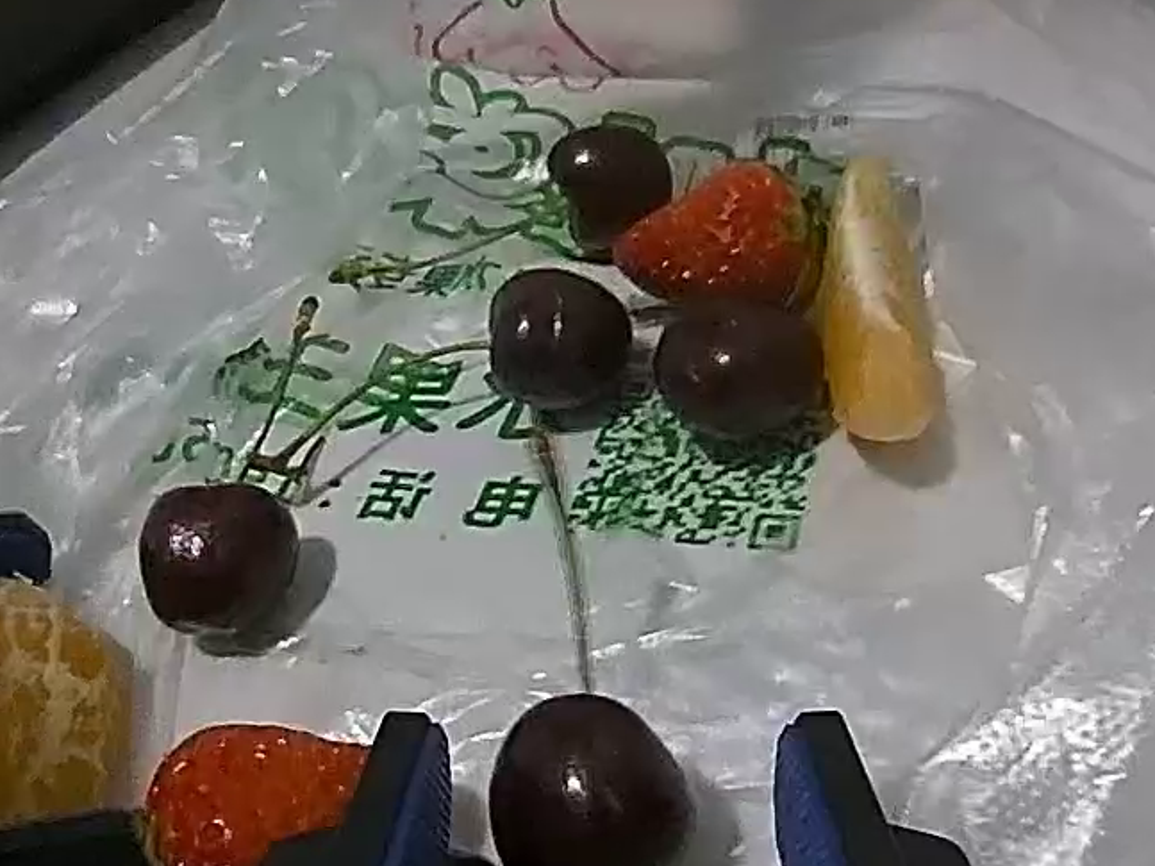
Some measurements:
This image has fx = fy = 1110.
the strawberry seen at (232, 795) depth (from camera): 128 mm
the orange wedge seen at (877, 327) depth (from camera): 177 mm
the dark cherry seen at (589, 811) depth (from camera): 121 mm
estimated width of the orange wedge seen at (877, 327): 19 mm
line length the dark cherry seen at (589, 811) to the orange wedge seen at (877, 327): 95 mm
